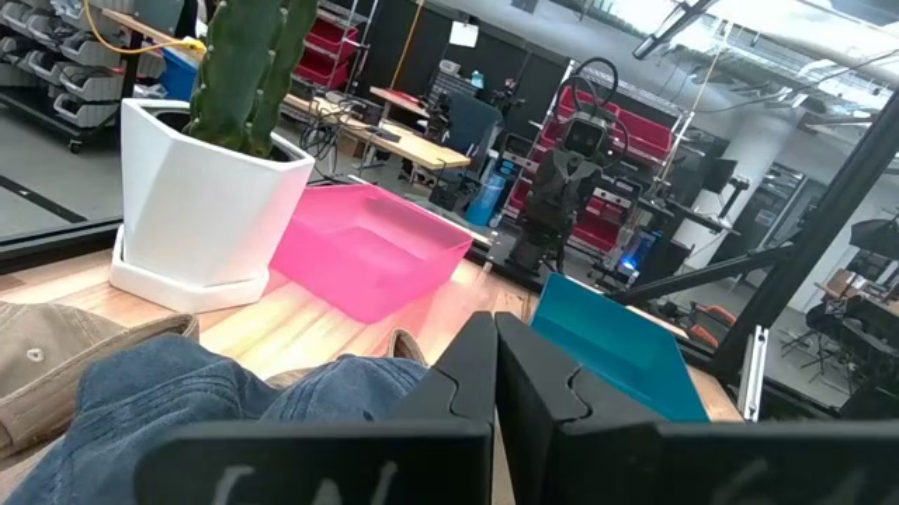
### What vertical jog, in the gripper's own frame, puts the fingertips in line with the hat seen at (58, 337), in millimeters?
It's 82 mm down in the gripper's frame.

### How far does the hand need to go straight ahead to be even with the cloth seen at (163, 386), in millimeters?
Looks like 59 mm.

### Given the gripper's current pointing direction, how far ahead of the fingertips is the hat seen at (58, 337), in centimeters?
13.9 cm along the approach axis.

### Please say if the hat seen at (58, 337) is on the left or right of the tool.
That's left.

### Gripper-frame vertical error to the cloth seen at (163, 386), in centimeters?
Move the gripper 5.8 cm down.

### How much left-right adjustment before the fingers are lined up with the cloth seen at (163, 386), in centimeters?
Estimate: 12.9 cm left.

